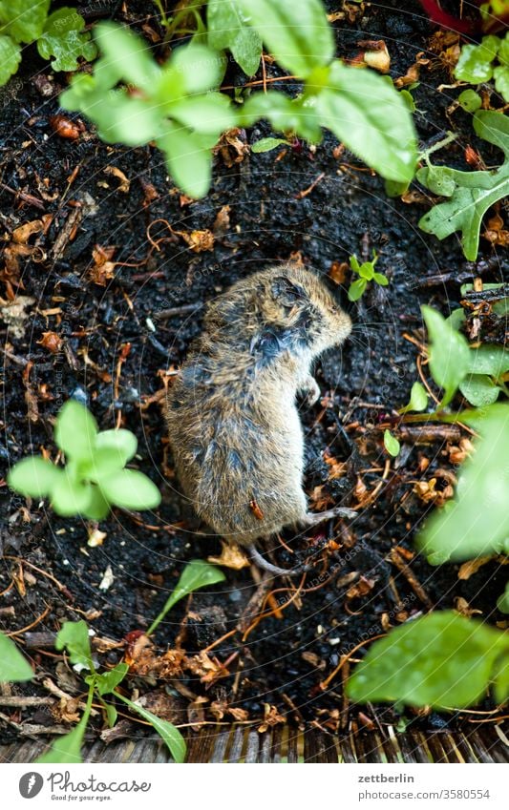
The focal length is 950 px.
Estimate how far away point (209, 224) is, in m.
0.295
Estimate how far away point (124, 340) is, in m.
0.295
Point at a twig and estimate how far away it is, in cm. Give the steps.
Position in the image: (411, 578)
Endpoints: (391, 549), (432, 610)
Apparent span = √((432 - 391)² + (610 - 549)²) = 73 px
True span ≈ 2.2 cm
Depth = focal length · true span / apparent span = 950 · 2.2 / 73 = 28.6 cm
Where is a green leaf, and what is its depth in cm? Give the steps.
Position in the image: (370, 120)
Endpoints: (330, 71), (413, 176)
Apparent span = √((413 - 330)² + (176 - 71)²) = 134 px
True span ≈ 3.5 cm
Depth = focal length · true span / apparent span = 950 · 3.5 / 134 = 24.8 cm
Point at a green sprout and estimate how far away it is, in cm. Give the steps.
Position in the image: (87, 470)
Endpoints: (22, 459), (154, 484)
Apparent span = √((154 - 22)² + (484 - 459)²) = 134 px
True span ≈ 3.7 cm
Depth = focal length · true span / apparent span = 950 · 3.7 / 134 = 26.2 cm
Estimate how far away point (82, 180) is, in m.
0.290
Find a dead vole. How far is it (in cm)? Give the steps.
Position in the image: (252, 405)
Endpoints: (226, 539), (278, 267)
Apparent span = √((278 - 226)² + (539 - 267)²) = 277 px
True span ≈ 8.2 cm
Depth = focal length · true span / apparent span = 950 · 8.2 / 277 = 28.1 cm
